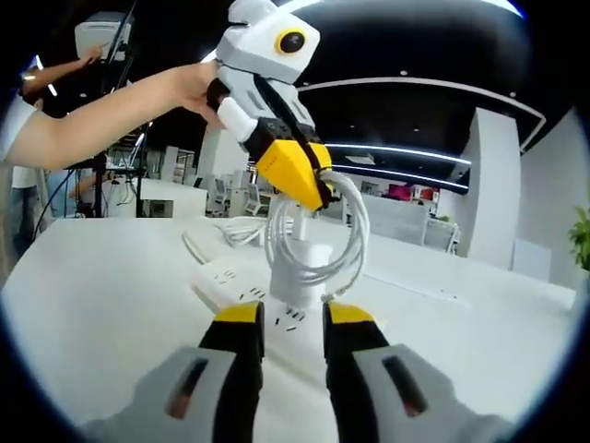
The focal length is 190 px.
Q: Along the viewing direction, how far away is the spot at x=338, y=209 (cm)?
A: The depth is 247.3 cm.
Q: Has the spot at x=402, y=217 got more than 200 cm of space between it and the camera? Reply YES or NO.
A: NO
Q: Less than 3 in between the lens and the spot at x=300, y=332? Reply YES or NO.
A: NO
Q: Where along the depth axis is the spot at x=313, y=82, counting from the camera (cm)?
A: The spot at x=313, y=82 sits about 258.0 cm away.
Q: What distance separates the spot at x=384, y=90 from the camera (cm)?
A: 226.3 cm from the camera.
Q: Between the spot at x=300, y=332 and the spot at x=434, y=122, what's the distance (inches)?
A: About 151.2 in, straight-line.
